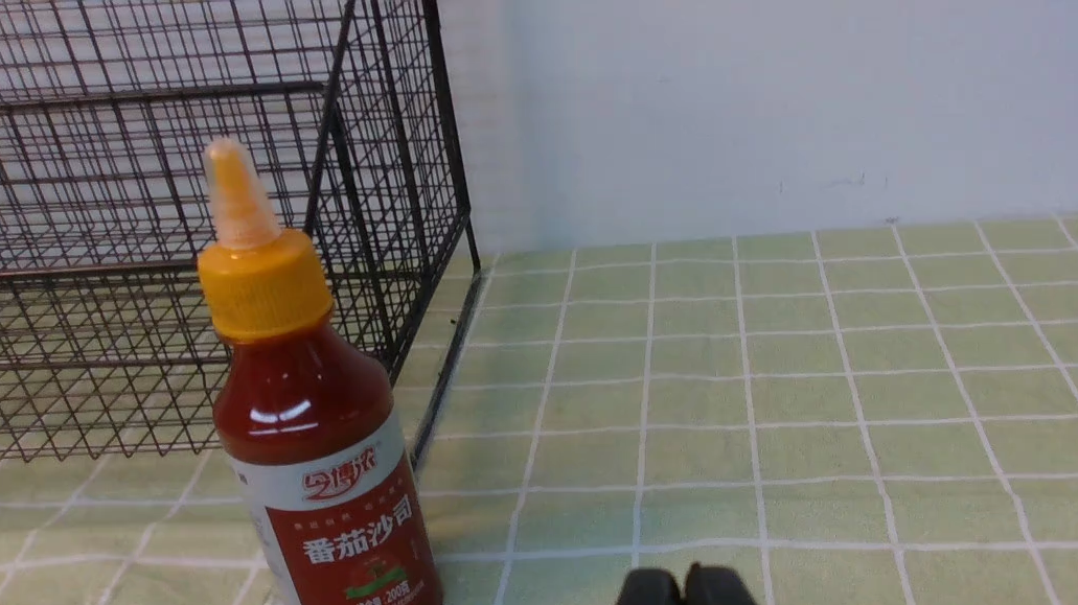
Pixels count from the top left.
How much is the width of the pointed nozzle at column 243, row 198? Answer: 1.5 centimeters.
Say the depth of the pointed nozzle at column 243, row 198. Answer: 25.2 centimeters.
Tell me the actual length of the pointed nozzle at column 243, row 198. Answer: 2.9 centimeters.
